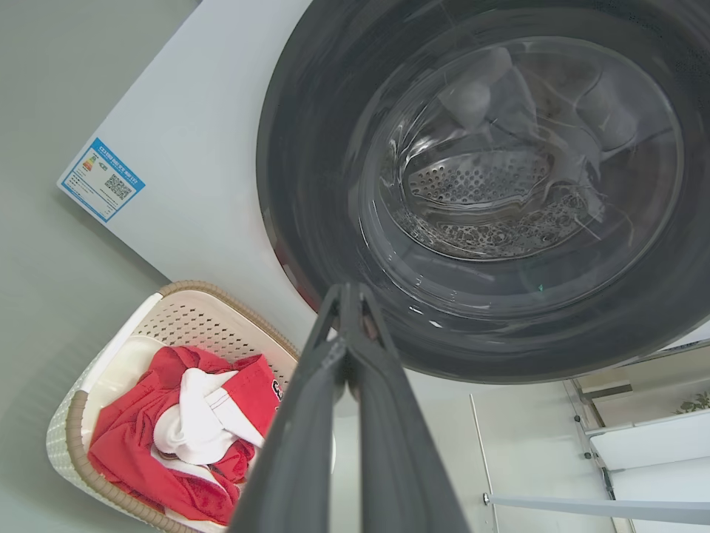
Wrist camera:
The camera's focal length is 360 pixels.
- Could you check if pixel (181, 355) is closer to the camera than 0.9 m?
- Yes
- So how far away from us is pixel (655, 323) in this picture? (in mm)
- About 399 mm
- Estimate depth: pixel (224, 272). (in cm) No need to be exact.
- About 49 cm
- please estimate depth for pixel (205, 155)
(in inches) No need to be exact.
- About 15 in
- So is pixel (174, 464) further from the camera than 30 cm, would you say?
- Yes
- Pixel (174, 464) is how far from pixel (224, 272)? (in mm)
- About 238 mm
